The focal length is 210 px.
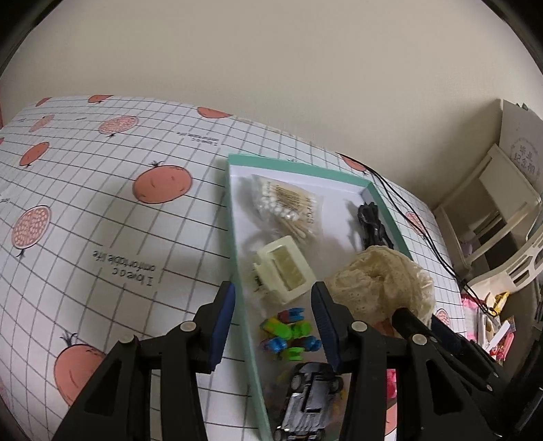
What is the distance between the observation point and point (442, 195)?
46.8cm

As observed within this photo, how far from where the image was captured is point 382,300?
148 mm

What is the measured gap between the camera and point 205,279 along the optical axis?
166mm

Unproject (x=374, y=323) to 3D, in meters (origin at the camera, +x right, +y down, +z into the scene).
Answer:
(0.085, 0.083, 0.144)

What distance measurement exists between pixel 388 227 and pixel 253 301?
221 mm

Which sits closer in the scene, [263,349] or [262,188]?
[263,349]

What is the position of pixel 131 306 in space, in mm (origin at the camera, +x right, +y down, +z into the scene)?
(-110, 65, 129)

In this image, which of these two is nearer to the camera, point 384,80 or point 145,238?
point 145,238

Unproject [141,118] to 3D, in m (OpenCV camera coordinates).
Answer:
(-0.215, -0.175, 0.275)

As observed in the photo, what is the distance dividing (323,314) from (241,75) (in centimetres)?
40.4

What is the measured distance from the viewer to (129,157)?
21.8cm

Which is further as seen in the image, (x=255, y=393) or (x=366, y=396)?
(x=255, y=393)

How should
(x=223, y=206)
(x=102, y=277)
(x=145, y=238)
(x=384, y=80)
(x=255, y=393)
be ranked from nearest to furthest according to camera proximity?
(x=255, y=393) → (x=102, y=277) → (x=145, y=238) → (x=223, y=206) → (x=384, y=80)

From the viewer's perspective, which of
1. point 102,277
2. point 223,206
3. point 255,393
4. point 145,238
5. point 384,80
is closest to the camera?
point 255,393

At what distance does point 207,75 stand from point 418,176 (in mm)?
540

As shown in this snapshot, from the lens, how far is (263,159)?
0.24m

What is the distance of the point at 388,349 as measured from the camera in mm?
61

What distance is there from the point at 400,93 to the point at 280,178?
1.077ft

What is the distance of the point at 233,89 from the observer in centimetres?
34.3

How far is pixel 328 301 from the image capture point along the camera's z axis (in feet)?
0.31

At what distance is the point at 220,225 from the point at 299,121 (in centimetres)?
29.4

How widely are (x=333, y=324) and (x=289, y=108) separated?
0.39 m

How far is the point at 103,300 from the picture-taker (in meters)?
0.12
